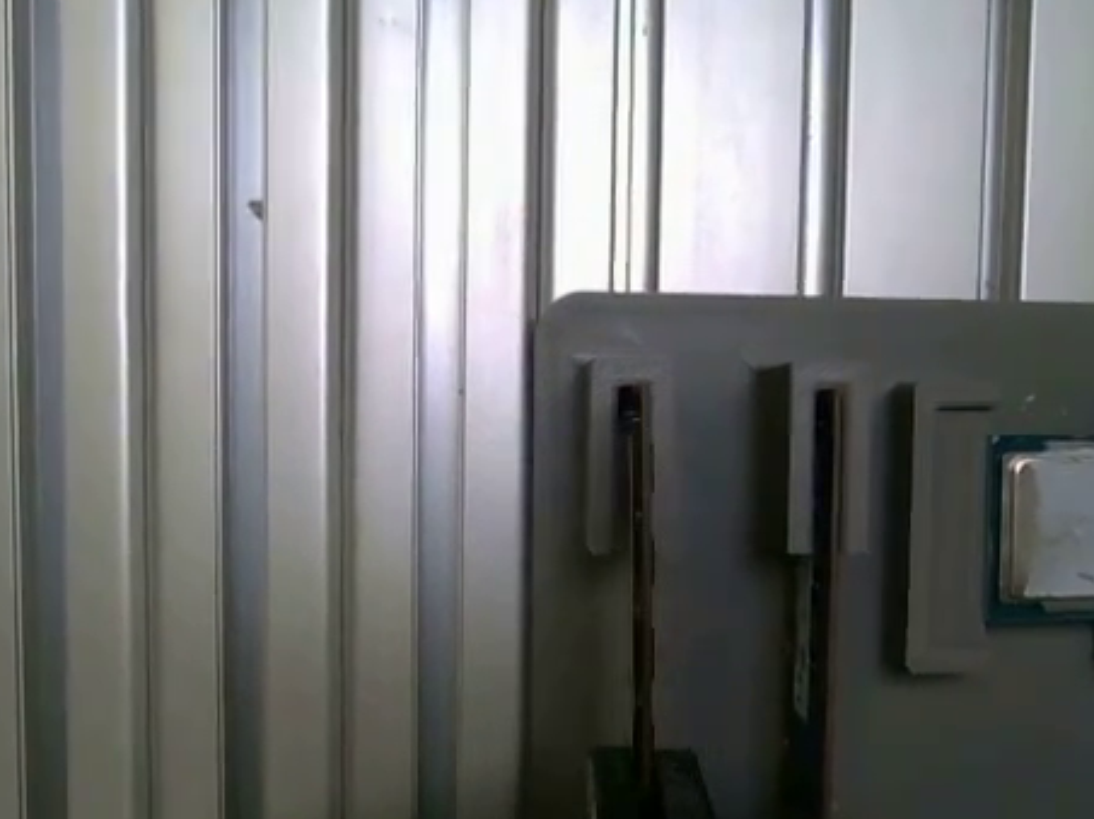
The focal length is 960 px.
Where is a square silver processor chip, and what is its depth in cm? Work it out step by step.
Location: (1080, 498)
Edge pixels: (1078, 443), (1078, 605)
Span in the image = 605 − 443 = 162 px
True span ≈ 3.2 cm
Distance = focal length × true span / span in the image = 960 × 3.2 / 162 = 19.0 cm
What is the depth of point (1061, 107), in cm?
19.9
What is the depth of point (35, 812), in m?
0.193
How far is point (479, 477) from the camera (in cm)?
19.5
